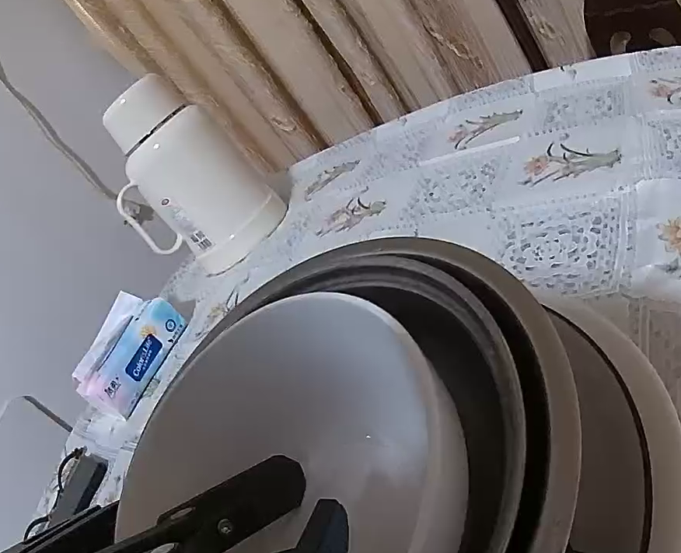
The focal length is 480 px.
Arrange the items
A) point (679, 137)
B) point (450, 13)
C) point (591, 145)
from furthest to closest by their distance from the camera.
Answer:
point (450, 13)
point (591, 145)
point (679, 137)

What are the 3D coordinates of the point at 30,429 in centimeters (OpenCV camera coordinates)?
(-69.8, 27.7, 85.0)

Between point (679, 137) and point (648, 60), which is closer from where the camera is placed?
point (679, 137)

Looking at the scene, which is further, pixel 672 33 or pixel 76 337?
pixel 76 337

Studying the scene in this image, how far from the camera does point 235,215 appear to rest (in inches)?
21.10

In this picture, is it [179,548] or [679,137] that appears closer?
[179,548]

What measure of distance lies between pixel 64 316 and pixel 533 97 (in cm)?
100.0

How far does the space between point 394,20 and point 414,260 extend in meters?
0.703

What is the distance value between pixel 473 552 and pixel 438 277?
0.244ft

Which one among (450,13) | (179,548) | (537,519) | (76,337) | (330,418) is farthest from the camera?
(76,337)

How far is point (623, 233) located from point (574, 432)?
0.167 m

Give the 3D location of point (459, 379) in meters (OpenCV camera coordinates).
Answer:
(0.029, 0.025, 0.110)

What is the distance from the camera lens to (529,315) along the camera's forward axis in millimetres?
107

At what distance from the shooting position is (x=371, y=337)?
4.96 inches

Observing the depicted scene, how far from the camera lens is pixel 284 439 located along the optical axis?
0.516 feet

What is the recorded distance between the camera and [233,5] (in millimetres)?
808

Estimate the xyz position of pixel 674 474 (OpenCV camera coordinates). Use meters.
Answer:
(0.080, 0.045, 0.087)

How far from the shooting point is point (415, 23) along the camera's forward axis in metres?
0.694

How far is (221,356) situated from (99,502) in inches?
11.45

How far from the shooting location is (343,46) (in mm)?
795

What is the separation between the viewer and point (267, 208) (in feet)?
1.826

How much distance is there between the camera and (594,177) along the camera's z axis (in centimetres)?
26.1

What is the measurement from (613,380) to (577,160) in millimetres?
220
